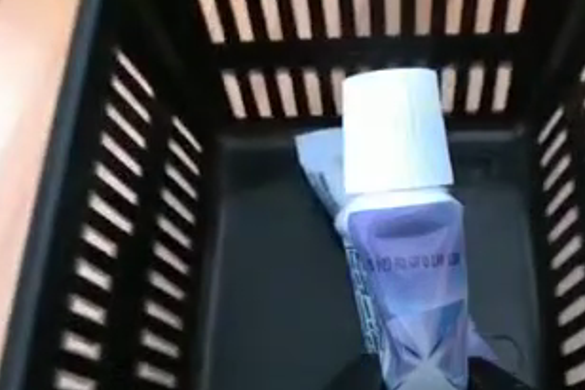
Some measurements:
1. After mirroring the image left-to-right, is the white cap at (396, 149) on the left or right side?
left
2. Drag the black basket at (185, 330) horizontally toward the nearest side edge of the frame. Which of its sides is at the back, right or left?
right
